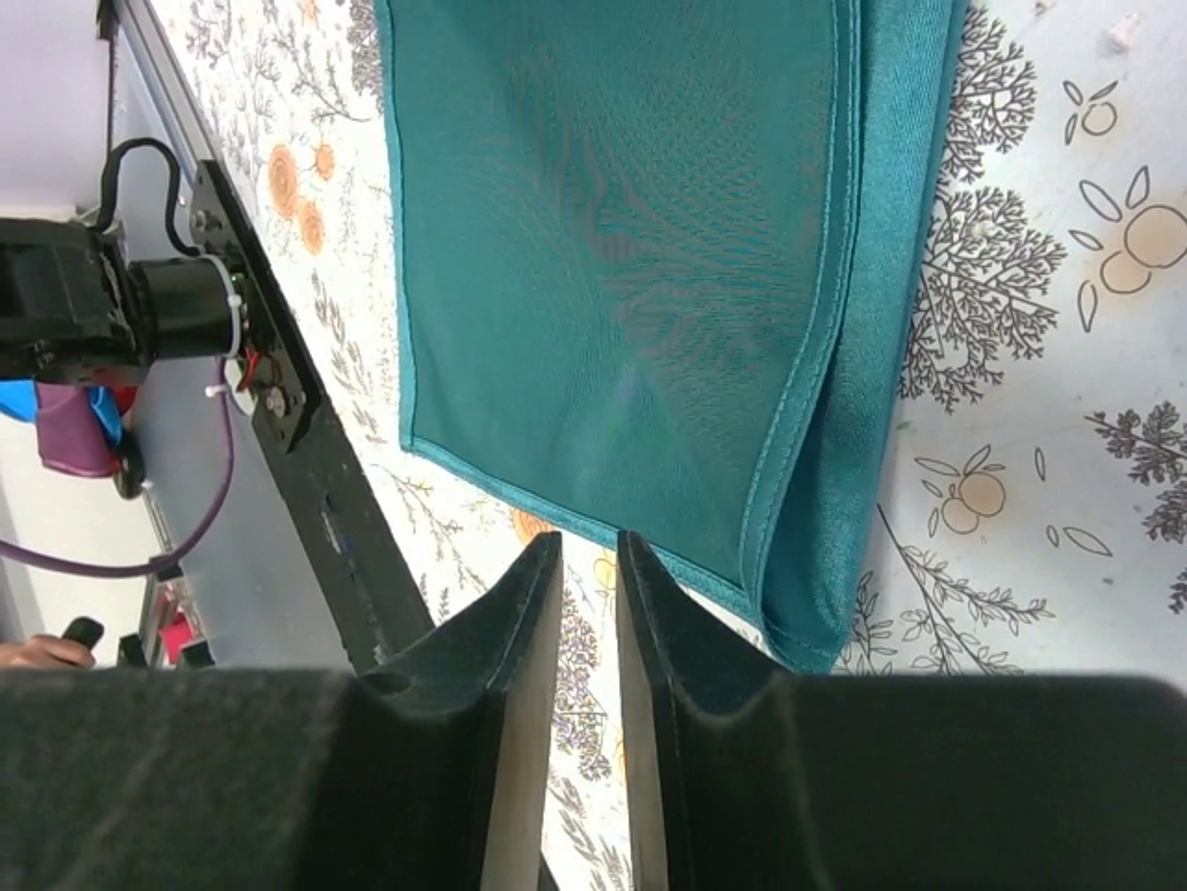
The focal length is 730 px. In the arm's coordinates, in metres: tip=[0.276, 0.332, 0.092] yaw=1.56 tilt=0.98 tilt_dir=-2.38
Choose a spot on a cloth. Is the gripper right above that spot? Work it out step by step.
Cloth: pixel (633, 203)
Where the gripper would land: (774, 484)
Error right in the image ≈ -0.056 m
Error up in the image ≈ 0.075 m
Image right, in the arm's axes = (cos(yaw), sin(yaw)) = (cos(1.56), sin(1.56)) = (0.011, 1.000)
Image up, in the arm's axes = (-sin(yaw), cos(yaw)) = (-1.000, 0.011)
Move = error right * image right + error up * image up = -0.056 * (0.011, 1.000) + 0.075 * (-1.000, 0.011) = (-0.076, -0.055) m
New position = tip + move = (0.276, 0.332) + (-0.076, -0.055) = (0.200, 0.277) m
Length of the move = sqrt((-0.076)^2 + (-0.055)^2) = 0.094 m
Lined up (within 0.02 m)? 0.094 >= 0.02, so no
